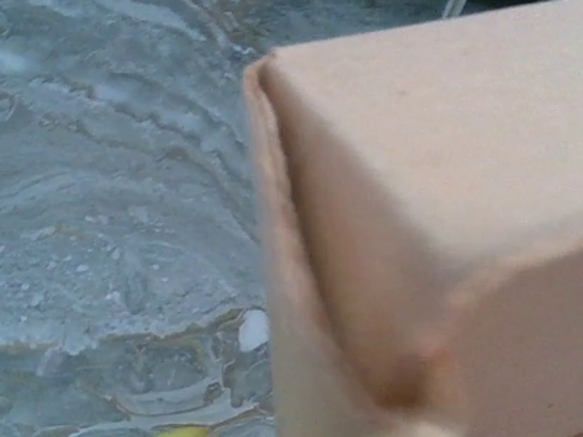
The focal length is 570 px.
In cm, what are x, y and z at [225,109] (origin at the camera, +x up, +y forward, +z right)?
(5.3, 28.3, -3.3)

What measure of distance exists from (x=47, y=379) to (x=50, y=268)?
4.7 centimetres

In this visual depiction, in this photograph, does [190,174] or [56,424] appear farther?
[190,174]

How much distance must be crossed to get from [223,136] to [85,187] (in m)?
0.069

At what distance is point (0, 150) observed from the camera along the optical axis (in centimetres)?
25.2

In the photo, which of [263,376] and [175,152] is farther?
[175,152]

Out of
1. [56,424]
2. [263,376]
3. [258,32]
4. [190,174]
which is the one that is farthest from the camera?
[258,32]

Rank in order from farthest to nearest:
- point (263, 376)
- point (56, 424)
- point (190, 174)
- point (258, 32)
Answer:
1. point (258, 32)
2. point (190, 174)
3. point (263, 376)
4. point (56, 424)

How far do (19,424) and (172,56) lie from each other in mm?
183

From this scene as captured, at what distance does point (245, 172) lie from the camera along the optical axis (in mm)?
275

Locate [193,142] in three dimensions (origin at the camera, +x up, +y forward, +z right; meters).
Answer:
(0.036, 0.274, -0.047)

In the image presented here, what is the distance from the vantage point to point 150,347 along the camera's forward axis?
241 millimetres

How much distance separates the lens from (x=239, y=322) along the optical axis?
0.253 m

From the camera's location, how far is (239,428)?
0.239 m

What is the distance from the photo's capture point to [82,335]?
236mm

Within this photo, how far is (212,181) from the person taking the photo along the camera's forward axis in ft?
0.885

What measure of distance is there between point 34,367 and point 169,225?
84 mm

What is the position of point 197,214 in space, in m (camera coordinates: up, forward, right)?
(0.002, 0.263, -0.044)

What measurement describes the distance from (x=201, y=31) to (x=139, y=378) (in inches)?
6.82

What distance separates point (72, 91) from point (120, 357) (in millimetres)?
127

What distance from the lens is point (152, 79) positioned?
0.279 metres

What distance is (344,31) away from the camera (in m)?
0.311

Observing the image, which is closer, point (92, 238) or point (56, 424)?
point (56, 424)
